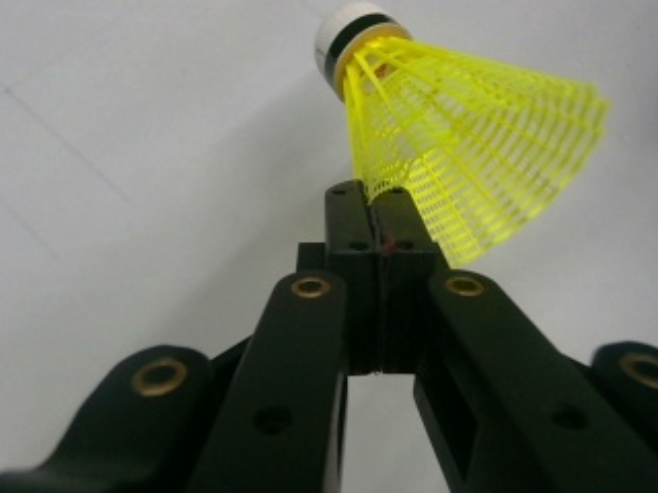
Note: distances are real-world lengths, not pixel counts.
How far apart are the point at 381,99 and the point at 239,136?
3.66 inches

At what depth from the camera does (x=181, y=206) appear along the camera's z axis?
0.170m

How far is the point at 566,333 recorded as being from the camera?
0.544 feet

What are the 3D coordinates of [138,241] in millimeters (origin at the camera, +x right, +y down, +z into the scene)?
(-69, -2, 164)

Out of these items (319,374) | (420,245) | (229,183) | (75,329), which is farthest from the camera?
(229,183)

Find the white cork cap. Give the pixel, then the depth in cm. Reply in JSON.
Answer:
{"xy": [352, 31], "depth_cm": 11.2}

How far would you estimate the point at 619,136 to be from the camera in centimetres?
19.9

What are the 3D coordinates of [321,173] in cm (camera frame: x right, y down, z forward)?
(-0.3, -2.9, 18.0)

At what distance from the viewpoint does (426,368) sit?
8.2 cm

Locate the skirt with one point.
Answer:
(480, 155)

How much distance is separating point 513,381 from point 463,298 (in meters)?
0.020

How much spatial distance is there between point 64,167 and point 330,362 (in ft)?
0.513

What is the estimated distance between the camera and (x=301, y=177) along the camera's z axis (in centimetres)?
17.9

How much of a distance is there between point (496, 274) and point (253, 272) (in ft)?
0.304

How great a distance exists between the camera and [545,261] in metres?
0.175

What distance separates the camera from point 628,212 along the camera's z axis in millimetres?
186

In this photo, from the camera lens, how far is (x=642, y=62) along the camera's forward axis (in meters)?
0.216

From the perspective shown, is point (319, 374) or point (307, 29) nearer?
point (319, 374)

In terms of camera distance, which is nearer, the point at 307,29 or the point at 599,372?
the point at 599,372
